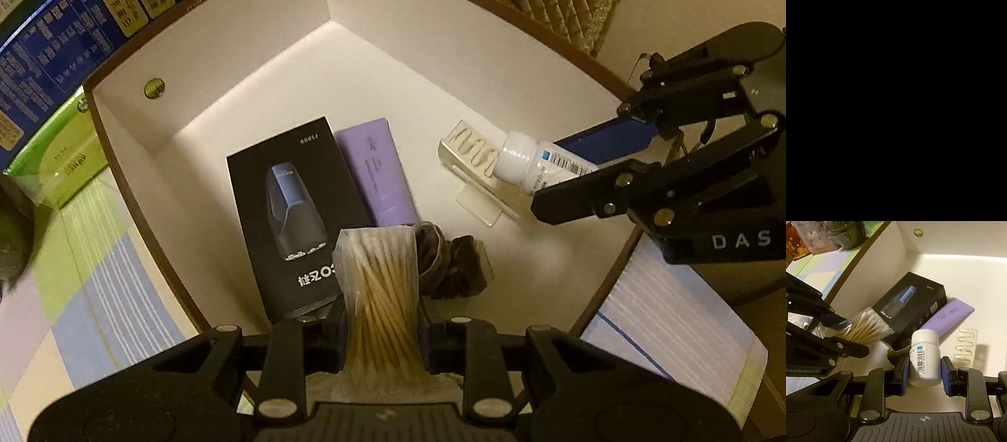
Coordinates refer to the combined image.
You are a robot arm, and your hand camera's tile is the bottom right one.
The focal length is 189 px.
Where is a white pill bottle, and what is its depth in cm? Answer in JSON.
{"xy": [925, 357], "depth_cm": 13.3}
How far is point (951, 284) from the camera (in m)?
0.354
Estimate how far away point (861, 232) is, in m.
0.513
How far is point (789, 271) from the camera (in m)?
0.592
